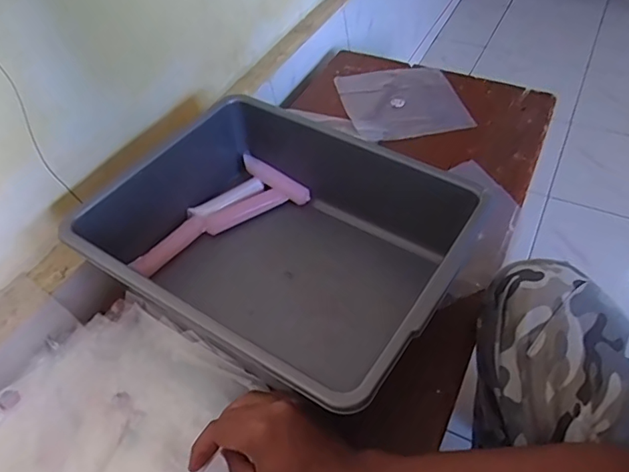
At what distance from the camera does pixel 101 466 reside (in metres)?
0.506

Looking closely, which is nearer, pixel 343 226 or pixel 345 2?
pixel 343 226

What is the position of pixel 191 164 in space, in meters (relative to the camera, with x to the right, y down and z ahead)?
(-0.166, -0.098, 0.707)

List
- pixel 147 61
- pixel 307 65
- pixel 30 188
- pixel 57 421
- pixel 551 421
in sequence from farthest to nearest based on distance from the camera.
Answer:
pixel 307 65, pixel 147 61, pixel 30 188, pixel 57 421, pixel 551 421

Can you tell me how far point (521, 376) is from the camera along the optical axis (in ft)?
1.586

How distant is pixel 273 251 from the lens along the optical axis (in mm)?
665

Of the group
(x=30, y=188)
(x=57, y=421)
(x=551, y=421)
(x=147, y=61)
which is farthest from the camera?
(x=147, y=61)

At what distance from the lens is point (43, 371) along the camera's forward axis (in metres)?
0.563

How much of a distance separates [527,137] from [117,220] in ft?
1.990

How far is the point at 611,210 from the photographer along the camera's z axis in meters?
1.092

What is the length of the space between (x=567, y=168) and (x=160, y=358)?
99.0cm

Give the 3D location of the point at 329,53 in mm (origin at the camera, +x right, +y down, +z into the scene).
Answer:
(31, -364, 1029)

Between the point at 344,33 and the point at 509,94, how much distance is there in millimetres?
396

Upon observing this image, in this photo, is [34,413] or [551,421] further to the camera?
[34,413]

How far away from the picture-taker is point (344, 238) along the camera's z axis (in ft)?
2.276

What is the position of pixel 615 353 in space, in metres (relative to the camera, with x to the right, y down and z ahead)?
(0.274, 0.107, 0.461)

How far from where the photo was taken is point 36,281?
60.6cm

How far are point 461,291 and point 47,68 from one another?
20.95 inches

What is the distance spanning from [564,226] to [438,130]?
1.508ft

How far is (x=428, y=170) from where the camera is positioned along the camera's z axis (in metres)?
0.591

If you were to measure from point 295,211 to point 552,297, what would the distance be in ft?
1.181

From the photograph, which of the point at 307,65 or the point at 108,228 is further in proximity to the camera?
the point at 307,65

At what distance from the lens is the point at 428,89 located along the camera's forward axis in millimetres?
891
